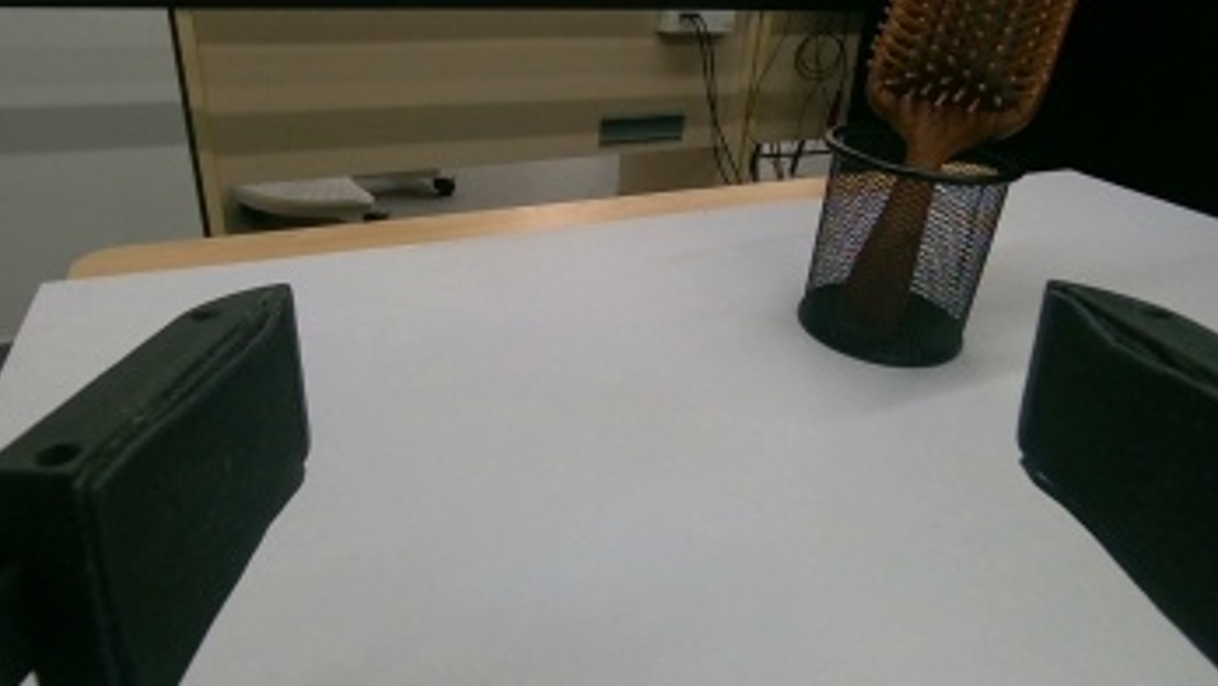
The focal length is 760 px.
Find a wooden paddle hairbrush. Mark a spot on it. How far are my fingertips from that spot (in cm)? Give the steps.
Where the fingertips would meet: at (643, 316), depth ≈ 11.4 cm
Wooden paddle hairbrush: at (967, 47), depth ≈ 36.2 cm
Forward = object depth − fingertip depth = 36.2 − 11.4 = 24.8 cm
Right of the fingertips ≈ 17.7 cm
Down from the fingertips ≈ -11.2 cm
Straight-line distance = √(forward² + right² + down²) = √(24.8² + 17.7² + (-11.2)²) = 32.5 cm
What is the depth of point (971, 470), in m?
0.296
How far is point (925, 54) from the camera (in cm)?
37.0
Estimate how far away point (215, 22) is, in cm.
127.3
